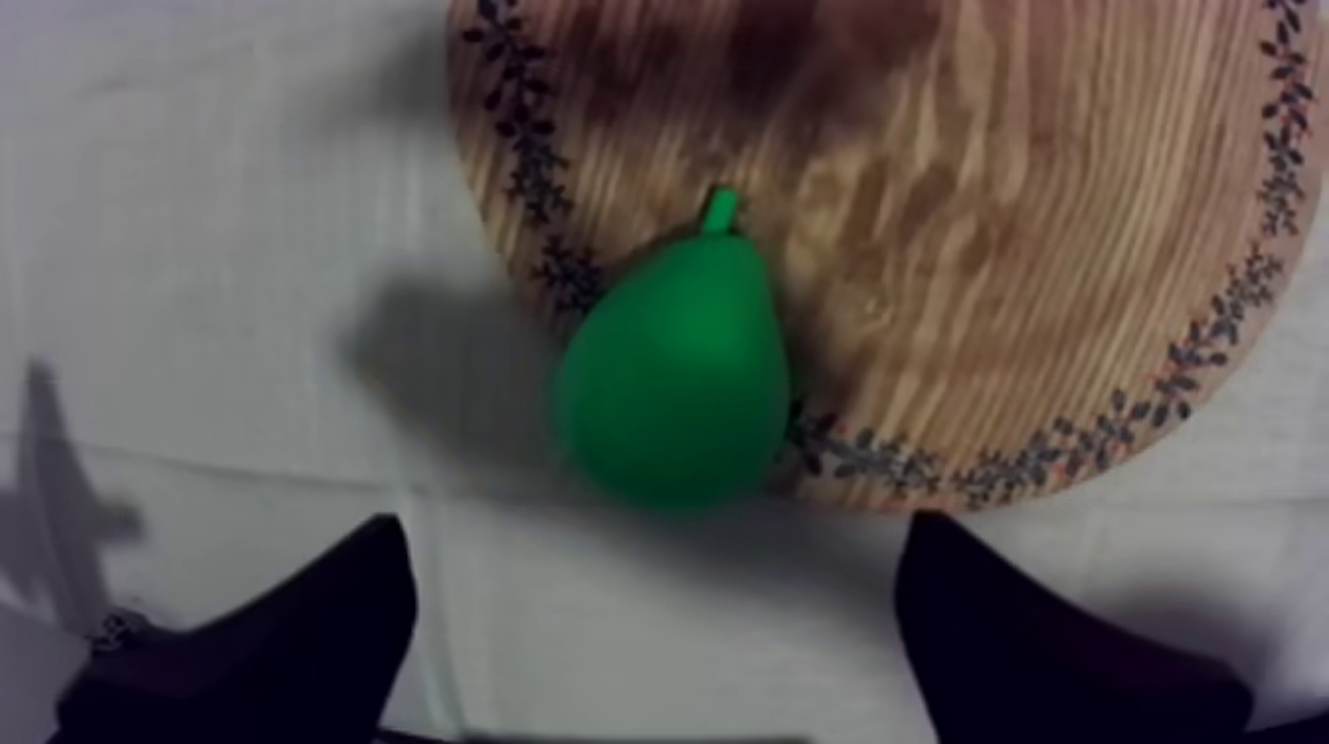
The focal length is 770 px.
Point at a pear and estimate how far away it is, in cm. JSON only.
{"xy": [671, 386], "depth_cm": 18.8}
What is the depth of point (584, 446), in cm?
19.5
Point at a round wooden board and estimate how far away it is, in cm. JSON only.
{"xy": [1021, 167], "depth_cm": 22.4}
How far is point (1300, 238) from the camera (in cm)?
20.9
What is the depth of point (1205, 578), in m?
0.26
